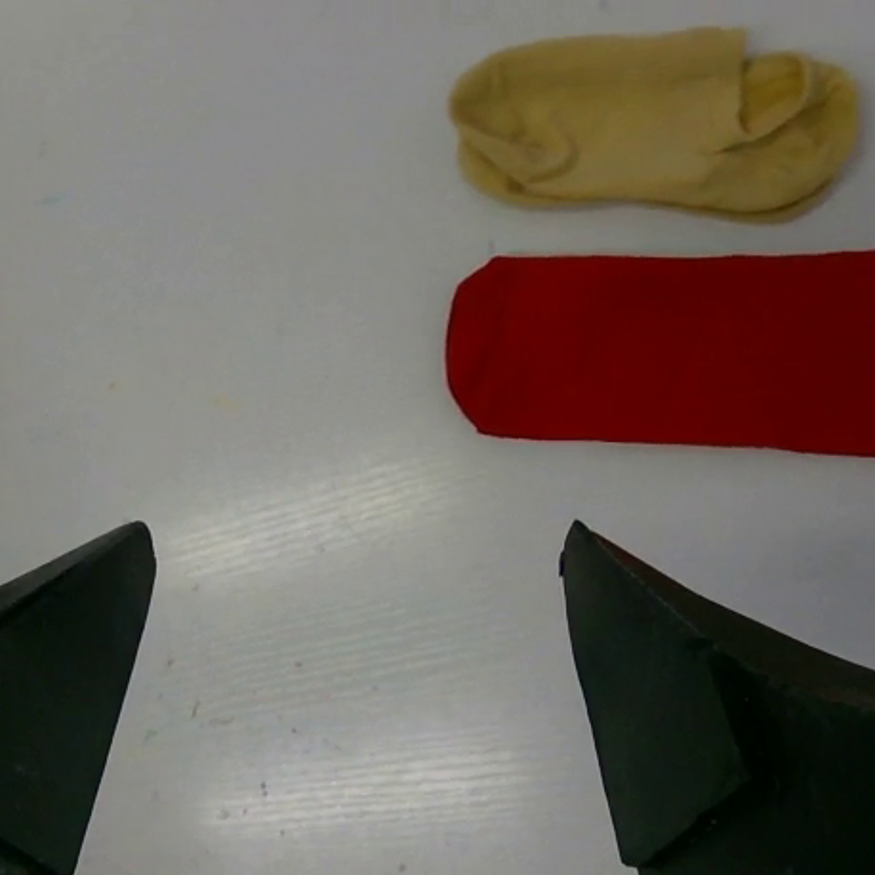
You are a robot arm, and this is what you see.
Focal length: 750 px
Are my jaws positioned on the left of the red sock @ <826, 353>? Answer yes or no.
yes
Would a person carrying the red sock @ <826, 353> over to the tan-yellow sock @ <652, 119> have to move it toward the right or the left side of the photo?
left
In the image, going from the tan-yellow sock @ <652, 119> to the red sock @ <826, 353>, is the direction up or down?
down
